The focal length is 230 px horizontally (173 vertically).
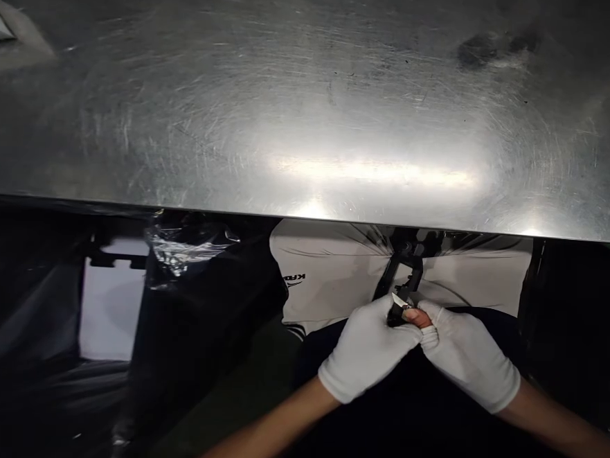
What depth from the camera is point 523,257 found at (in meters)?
0.260

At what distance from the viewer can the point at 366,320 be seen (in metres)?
0.238

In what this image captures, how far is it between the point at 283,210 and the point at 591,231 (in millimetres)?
308

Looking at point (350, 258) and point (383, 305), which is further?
point (350, 258)

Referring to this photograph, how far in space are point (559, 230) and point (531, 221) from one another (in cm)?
3.5

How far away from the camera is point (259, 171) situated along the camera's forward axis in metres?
0.237

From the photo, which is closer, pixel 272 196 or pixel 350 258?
pixel 272 196

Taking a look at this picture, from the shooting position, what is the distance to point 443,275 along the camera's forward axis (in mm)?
308

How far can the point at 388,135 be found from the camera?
195 mm

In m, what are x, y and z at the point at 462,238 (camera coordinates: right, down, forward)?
(0.234, 0.022, 0.303)

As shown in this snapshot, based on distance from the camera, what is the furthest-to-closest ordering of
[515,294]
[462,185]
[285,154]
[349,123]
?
[515,294] > [285,154] > [349,123] > [462,185]

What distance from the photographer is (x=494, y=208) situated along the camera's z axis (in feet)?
0.540

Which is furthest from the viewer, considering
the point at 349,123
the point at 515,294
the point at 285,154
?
the point at 515,294

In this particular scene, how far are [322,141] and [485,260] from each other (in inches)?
11.89

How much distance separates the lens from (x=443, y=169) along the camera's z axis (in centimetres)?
17.9

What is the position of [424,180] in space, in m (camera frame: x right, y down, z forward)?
(0.099, -0.060, 0.186)

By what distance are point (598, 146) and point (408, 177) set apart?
0.665 feet

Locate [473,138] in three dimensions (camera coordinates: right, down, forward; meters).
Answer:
(0.142, -0.113, 0.167)

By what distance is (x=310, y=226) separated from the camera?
367 mm

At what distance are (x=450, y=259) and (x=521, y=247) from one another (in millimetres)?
120

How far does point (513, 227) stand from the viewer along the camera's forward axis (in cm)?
16.0

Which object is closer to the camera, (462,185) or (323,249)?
(462,185)

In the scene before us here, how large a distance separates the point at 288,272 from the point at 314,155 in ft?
0.808
